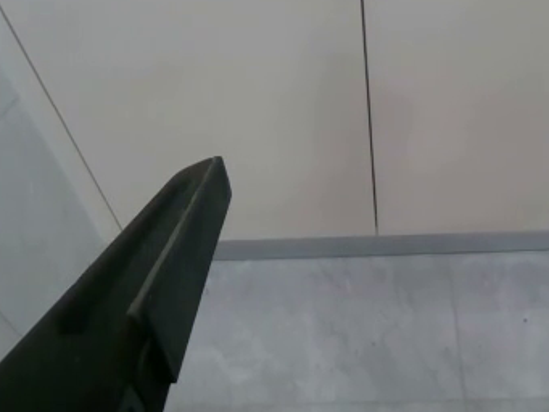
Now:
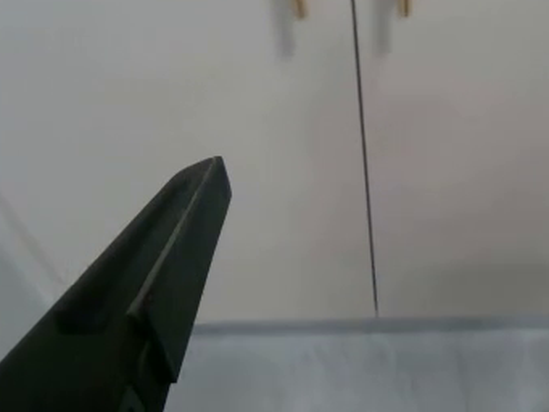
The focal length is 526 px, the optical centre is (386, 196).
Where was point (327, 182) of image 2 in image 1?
[336, 99]
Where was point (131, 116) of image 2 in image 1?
[179, 37]
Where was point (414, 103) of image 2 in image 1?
[407, 27]
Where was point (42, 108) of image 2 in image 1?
[108, 30]
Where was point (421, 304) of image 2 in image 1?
[415, 221]
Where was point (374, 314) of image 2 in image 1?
[374, 232]
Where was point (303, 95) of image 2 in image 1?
[318, 19]
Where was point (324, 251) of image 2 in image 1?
[332, 166]
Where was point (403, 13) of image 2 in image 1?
out of view
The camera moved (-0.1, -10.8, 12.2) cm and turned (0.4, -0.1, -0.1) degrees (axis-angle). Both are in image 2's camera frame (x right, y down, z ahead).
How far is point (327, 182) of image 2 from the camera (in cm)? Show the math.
Same point in image 1: (336, 99)
Lens distortion: small
Without the rotation = (336, 99) rotated by (-0.4, 0.1, 0.1) degrees = (337, 103)
Shift in y = 103 − 182 = -79 px
Pixels from centre = 103 − 196 = -93 px
Depth = (focal length × move down − pixels from centre × move ahead) ÷ shift = (526 × (-10.8) − (-93) × 12.2) ÷ (-79) = (-5680.8 − (-1134.6)) ÷ (-79) = -4546.2 ÷ (-79) = 57.5 cm
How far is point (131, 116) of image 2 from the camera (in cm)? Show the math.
Same point in image 1: (179, 37)
Lens distortion: small
Without the rotation = (179, 37) rotated by (-0.4, 0.1, 0.1) degrees = (181, 41)
Shift in y = 41 − 116 = -75 px
Pixels from centre = 41 − 196 = -155 px
Depth = (focal length × move down − pixels from centre × move ahead) ÷ shift = (526 × (-10.8) − (-155) × 12.2) ÷ (-75) = (-5680.8 − (-1891)) ÷ (-75) = -3789.8 ÷ (-75) = 50.5 cm
